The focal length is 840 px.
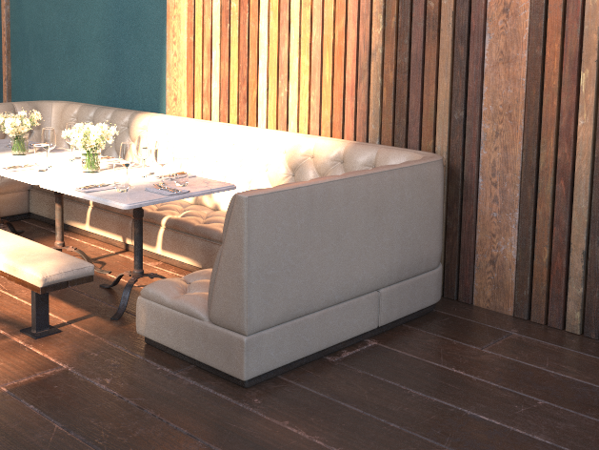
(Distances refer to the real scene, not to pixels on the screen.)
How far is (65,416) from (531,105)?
9.09ft

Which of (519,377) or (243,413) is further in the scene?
(519,377)

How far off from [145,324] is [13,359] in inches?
24.7

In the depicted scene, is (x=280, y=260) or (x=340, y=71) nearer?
(x=280, y=260)

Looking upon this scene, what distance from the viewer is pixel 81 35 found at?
722 cm

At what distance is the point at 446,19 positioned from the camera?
4.72 metres

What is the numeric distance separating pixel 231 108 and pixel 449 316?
2227mm

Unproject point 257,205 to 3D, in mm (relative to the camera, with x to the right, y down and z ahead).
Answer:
(-178, -83, 3587)

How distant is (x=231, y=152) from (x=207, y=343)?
2.16m

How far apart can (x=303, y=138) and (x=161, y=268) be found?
48.5 inches

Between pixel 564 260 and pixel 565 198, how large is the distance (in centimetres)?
32

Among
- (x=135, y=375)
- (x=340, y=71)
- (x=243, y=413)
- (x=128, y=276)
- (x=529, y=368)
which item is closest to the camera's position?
(x=243, y=413)

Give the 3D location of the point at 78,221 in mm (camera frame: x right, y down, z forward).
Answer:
(-1614, -21, 6115)

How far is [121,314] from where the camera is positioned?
15.0 feet

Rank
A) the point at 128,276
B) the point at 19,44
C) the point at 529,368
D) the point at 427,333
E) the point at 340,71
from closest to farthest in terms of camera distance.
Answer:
the point at 529,368, the point at 427,333, the point at 128,276, the point at 340,71, the point at 19,44

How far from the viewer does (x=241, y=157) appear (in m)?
5.67

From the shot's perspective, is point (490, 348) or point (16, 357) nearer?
point (16, 357)

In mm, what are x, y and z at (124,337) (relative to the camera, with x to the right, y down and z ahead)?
(-881, 559, 4281)

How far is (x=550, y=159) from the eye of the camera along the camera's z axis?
446 cm

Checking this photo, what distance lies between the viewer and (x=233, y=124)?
5.86 m

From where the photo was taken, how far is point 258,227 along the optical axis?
3.61m

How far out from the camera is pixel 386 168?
4.27 m

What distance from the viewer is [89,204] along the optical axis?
6.03 meters
